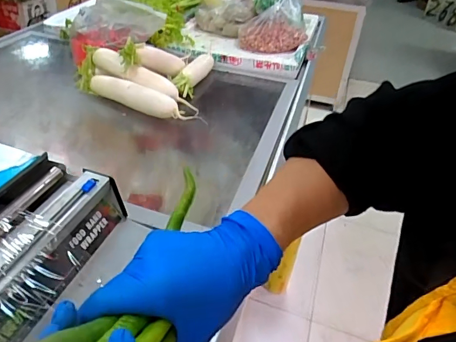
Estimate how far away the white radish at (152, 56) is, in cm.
108.7
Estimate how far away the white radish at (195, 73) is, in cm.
114.1
